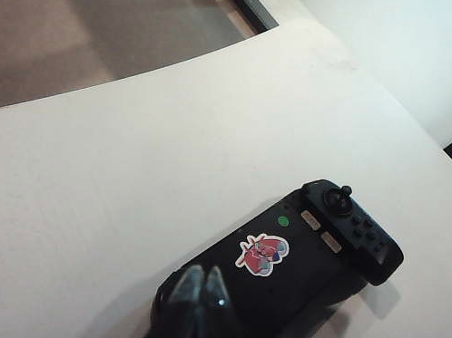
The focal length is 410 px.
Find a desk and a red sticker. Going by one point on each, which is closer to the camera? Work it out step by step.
Desk: pixel (127, 174), depth ≈ 37.1 cm
Red sticker: pixel (260, 252), depth ≈ 33.6 cm
Compare the depths: 33.6 < 37.1
Answer: red sticker
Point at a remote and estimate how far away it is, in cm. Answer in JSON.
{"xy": [309, 265], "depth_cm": 34.4}
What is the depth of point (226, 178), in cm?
40.9
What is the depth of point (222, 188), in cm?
40.1
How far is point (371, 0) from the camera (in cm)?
132.7
